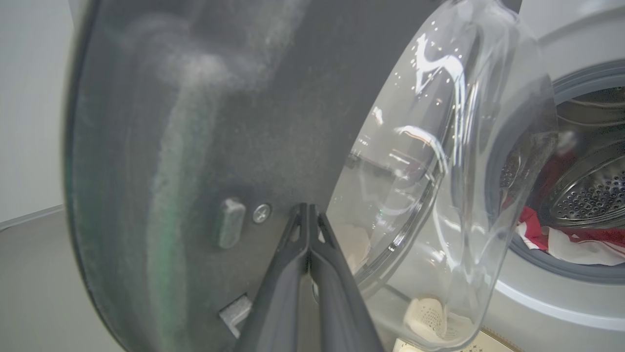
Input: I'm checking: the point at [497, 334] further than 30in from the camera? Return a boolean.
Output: False
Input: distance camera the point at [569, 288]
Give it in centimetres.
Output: Roughly 37.4cm.
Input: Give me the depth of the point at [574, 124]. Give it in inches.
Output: About 20.6in from the camera.
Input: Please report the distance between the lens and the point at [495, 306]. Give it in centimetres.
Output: Estimated at 44.1cm.
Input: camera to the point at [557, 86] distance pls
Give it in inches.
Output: Close to 12.2in.
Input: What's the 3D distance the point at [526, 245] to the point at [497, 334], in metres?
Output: Somewhere around 0.192m.
